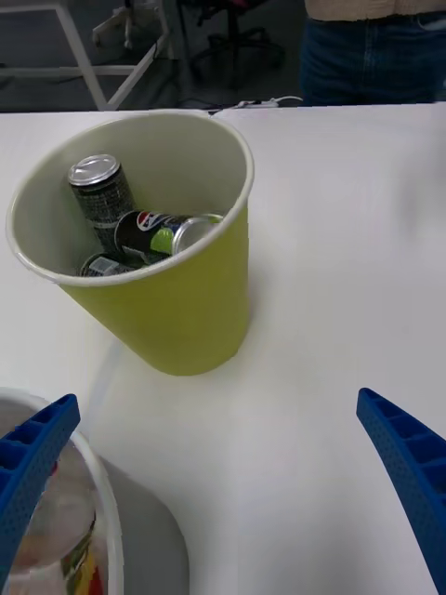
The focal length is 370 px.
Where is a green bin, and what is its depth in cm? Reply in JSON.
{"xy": [177, 316], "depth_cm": 30.4}
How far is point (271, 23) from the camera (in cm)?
289.5
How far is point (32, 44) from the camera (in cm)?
323.1
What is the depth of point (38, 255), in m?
0.307
